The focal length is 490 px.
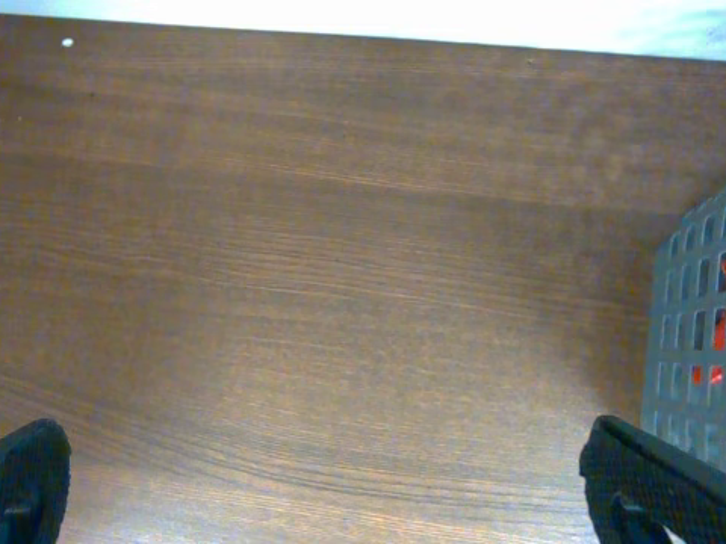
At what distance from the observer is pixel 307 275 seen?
17.26 inches

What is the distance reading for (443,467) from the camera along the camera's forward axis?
40.9 cm

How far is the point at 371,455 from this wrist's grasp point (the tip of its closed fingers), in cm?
34.0

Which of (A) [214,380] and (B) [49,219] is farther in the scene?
(B) [49,219]

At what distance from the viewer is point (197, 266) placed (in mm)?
444

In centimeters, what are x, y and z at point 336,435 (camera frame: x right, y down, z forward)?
(-2.3, 13.9, 41.6)

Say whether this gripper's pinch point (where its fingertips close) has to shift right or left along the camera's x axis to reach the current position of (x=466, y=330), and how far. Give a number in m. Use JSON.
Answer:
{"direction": "right", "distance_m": 0.093}

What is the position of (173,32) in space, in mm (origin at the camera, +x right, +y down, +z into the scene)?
(-190, -240, 482)

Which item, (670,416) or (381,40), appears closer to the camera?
(670,416)

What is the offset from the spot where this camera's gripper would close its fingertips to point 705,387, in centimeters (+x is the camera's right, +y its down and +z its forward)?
(21.9, 3.9, 21.8)

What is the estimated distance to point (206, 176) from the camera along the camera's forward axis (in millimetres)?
457

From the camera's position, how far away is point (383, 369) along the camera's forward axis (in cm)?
42.3

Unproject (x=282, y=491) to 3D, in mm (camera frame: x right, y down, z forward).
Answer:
(-69, 186, 411)

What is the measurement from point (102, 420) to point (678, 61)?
0.61 metres

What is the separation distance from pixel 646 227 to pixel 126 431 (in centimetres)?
48.9

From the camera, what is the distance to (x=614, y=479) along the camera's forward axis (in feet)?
0.28

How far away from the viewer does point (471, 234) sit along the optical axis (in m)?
0.44

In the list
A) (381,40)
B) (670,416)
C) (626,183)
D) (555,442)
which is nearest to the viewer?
(670,416)

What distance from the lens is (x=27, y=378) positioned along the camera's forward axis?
17.11 inches

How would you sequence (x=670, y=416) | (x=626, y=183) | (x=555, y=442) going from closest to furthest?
(x=670, y=416) < (x=555, y=442) < (x=626, y=183)

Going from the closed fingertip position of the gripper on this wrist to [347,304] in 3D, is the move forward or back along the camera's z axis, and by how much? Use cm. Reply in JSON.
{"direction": "forward", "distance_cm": 33.8}

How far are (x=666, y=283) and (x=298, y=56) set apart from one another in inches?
15.02

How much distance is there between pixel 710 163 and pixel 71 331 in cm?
59.2

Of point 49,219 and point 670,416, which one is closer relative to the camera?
point 670,416

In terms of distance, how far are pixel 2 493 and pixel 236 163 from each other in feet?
1.37

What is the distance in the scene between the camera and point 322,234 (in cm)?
44.3

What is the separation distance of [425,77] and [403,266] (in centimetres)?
18.1
